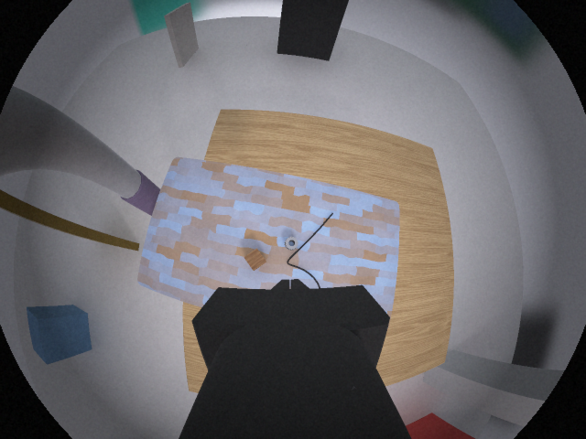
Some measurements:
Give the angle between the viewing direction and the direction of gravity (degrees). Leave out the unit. 16
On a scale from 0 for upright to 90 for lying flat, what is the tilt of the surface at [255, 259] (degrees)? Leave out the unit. 90
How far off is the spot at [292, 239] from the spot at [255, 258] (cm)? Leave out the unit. 9
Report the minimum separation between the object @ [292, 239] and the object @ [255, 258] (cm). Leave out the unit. 5
